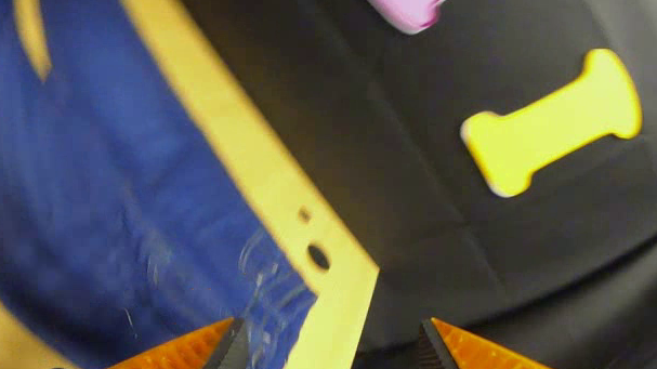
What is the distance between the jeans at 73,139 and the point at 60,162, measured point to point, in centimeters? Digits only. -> 3.9
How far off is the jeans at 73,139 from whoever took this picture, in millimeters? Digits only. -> 289
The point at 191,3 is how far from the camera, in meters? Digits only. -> 0.508
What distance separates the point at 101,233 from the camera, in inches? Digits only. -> 11.0
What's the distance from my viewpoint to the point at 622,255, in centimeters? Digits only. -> 55.1
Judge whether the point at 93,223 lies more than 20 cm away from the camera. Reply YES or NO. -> YES.
